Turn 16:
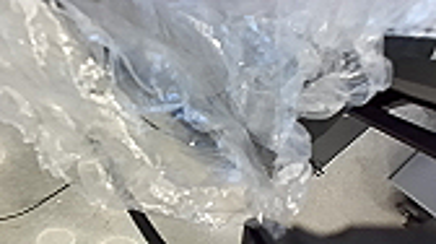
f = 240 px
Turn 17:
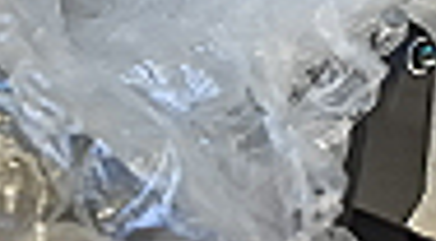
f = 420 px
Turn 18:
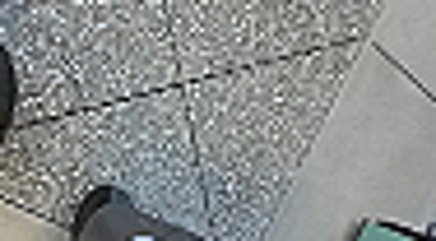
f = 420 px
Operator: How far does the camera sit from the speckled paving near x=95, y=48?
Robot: 84.0 centimeters
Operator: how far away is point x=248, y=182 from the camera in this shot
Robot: 101.9 centimeters
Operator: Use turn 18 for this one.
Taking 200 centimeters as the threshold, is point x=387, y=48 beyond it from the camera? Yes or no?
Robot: no
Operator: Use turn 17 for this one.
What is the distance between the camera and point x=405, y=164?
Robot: 63.0 centimeters
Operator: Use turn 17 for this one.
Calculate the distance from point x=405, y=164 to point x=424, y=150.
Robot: 4.5 centimeters
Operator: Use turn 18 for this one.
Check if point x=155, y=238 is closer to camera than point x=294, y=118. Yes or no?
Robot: yes
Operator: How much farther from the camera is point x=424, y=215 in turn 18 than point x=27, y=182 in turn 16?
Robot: 51.9 centimeters
